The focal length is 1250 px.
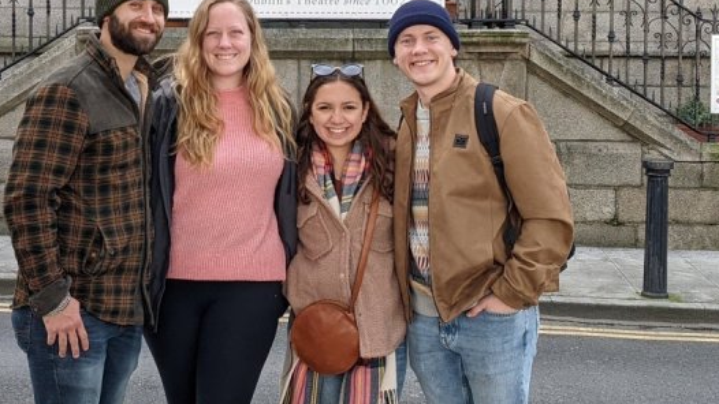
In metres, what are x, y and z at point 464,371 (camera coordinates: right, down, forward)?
(0.32, 0.53, 4.02)

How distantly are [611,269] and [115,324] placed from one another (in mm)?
7764

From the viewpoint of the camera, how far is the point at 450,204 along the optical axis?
386 centimetres

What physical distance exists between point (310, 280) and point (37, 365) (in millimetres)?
873

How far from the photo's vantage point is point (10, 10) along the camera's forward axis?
14.2m

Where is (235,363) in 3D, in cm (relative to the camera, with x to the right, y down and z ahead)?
(-38, 49, 383)

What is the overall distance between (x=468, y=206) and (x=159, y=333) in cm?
103

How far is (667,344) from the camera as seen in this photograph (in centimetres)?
884

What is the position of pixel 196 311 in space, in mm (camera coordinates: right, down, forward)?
(-502, 336, 3837)

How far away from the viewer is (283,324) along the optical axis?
9.05 m

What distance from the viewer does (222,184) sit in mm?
3807

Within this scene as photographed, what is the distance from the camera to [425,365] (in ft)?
13.3

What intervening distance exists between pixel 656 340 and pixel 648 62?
6535mm

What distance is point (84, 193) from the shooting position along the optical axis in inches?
146

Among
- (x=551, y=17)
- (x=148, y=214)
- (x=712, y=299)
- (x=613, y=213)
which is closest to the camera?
(x=148, y=214)

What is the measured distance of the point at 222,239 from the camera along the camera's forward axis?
379 centimetres

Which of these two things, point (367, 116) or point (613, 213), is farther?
point (613, 213)

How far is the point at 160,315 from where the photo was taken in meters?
3.88

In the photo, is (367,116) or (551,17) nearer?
(367,116)

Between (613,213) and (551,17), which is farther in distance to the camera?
(551,17)

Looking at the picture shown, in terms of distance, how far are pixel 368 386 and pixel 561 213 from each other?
80 centimetres

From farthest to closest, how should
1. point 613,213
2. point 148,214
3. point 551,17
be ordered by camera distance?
point 551,17 → point 613,213 → point 148,214

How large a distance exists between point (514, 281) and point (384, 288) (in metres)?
0.41
